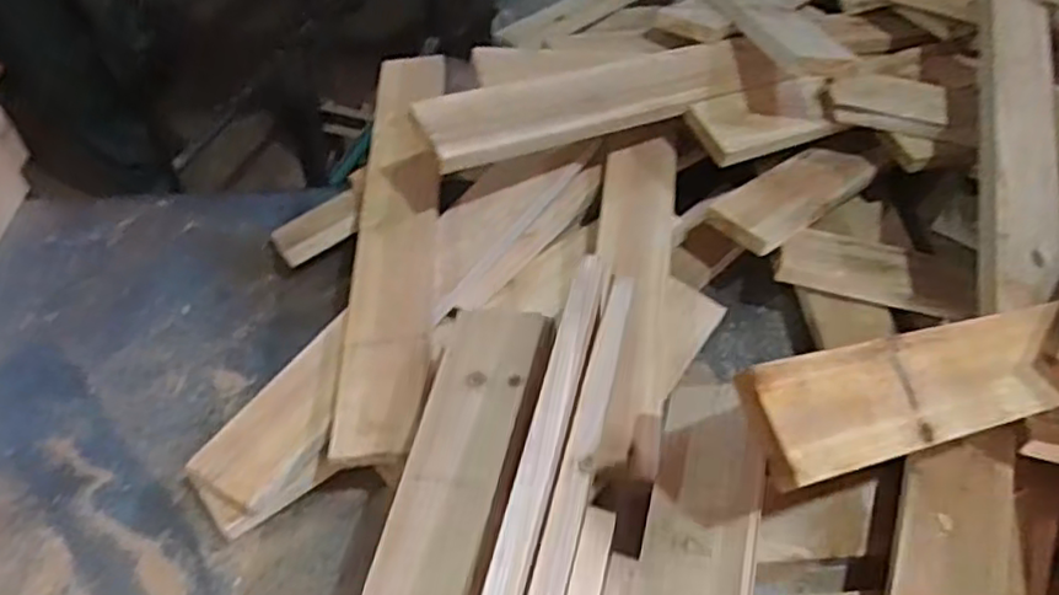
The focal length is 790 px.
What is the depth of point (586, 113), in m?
0.745
